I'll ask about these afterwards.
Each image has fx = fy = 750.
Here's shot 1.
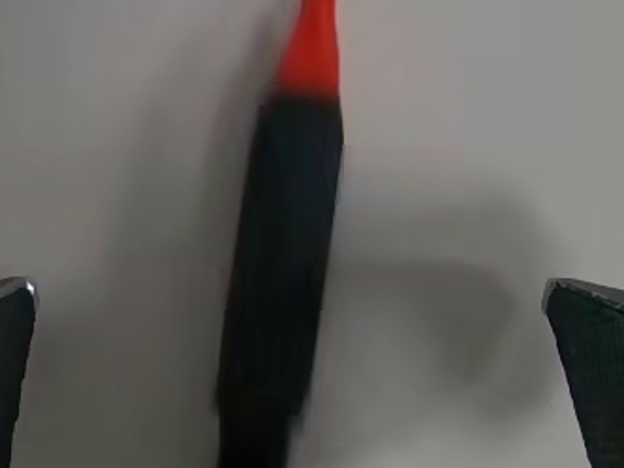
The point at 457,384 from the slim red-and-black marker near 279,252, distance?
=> 1.3 inches
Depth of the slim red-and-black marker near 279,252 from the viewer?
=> 3.9 inches
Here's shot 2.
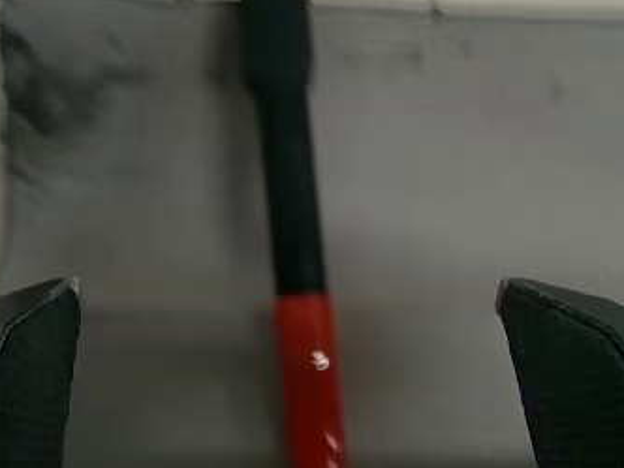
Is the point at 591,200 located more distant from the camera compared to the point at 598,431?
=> yes
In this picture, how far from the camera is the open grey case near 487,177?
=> 6.8 inches
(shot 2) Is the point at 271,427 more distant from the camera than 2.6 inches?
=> yes
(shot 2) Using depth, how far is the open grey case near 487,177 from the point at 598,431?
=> 3.9 inches
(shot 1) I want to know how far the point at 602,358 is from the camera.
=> 3.5 inches
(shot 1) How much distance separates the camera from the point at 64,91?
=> 3.9 inches
